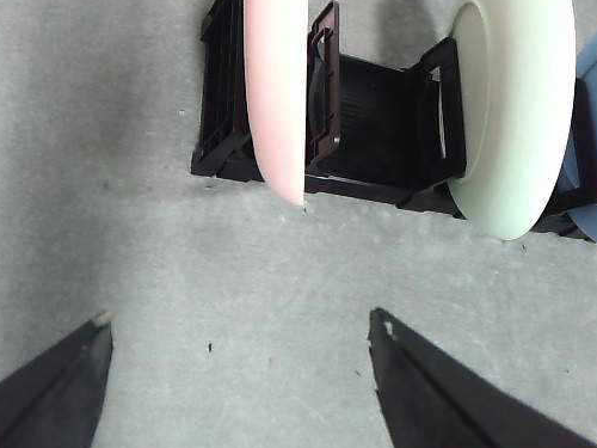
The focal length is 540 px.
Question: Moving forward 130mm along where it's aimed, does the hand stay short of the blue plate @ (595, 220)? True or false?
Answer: true

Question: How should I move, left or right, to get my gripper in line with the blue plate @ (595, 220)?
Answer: right

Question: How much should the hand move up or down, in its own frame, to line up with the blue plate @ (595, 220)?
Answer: 97mm down

